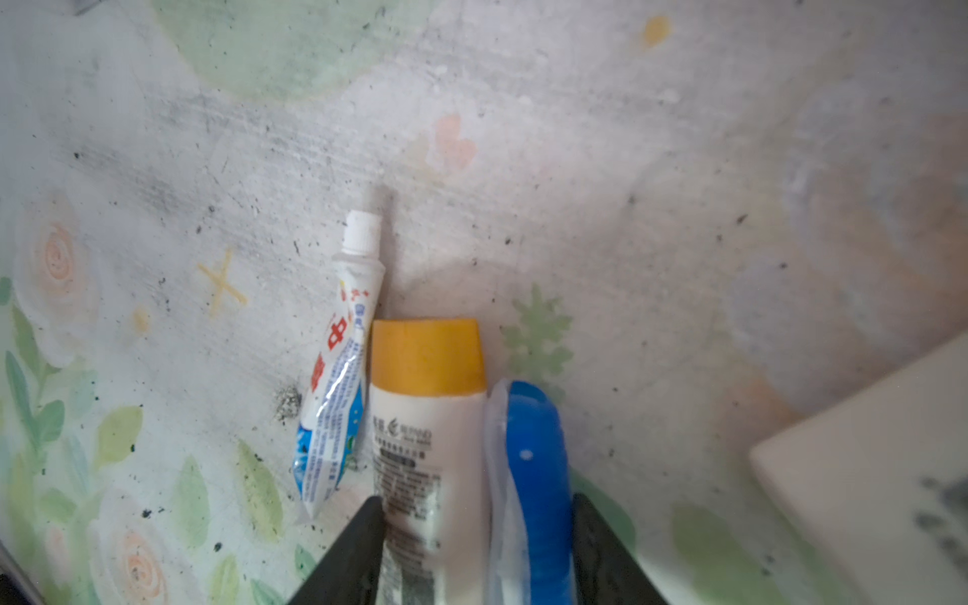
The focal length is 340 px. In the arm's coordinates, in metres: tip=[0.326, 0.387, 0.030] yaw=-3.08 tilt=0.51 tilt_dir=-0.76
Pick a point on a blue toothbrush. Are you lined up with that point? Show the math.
Blue toothbrush: pixel (535, 445)
Where the gripper would land: (476, 509)
Gap right in the picture ≈ 0.016 m
Gap up in the picture ≈ 0.022 m
Picture right, in the arm's axes = (cos(yaw), sin(yaw)) = (cos(-3.08), sin(-3.08)) = (-0.998, -0.062)
Picture up, in the arm's axes = (-sin(yaw), cos(yaw)) = (0.062, -0.998)
Move = gap right · picture right + gap up · picture up = 0.016 · (-0.998, -0.062) + 0.022 · (0.062, -0.998) = (-0.015, -0.023) m
Target = tip + move = (0.326, 0.387) + (-0.015, -0.023) = (0.311, 0.364) m
Distance to move = √((-0.015)² + (-0.023)²) = 0.027 m
Lined up (within 0.02 m)? 0.027 ≥ 0.02, so no
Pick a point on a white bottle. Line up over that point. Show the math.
White bottle: pixel (424, 419)
Where the gripper would land: (476, 509)
Gap right in the picture ≈ -0.010 m
Gap up in the picture ≈ 0.027 m
Picture right, in the arm's axes = (cos(yaw), sin(yaw)) = (cos(-3.08), sin(-3.08)) = (-0.998, -0.062)
Picture up, in the arm's axes = (-sin(yaw), cos(yaw)) = (0.062, -0.998)
Move = gap right · picture right + gap up · picture up = -0.010 · (-0.998, -0.062) + 0.027 · (0.062, -0.998) = (0.012, -0.026) m
Target = tip + move = (0.326, 0.387) + (0.012, -0.026) = (0.338, 0.361) m
Distance to move = √(0.012² + (-0.026)²) = 0.029 m
Lined up before the move (within 0.02 m)? 0.029 ≥ 0.02, so no
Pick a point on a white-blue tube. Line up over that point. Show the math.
White-blue tube: pixel (341, 377)
Where the gripper would land: (476, 509)
Gap right in the picture ≈ -0.050 m
Gap up in the picture ≈ 0.029 m
Picture right, in the arm's axes = (cos(yaw), sin(yaw)) = (cos(-3.08), sin(-3.08)) = (-0.998, -0.062)
Picture up, in the arm's axes = (-sin(yaw), cos(yaw)) = (0.062, -0.998)
Move = gap right · picture right + gap up · picture up = -0.050 · (-0.998, -0.062) + 0.029 · (0.062, -0.998) = (0.052, -0.026) m
Target = tip + move = (0.326, 0.387) + (0.052, -0.026) = (0.378, 0.361) m
Distance to move = √(0.052² + (-0.026)²) = 0.058 m
Lined up before the move (within 0.02 m)? 0.058 ≥ 0.02, so no
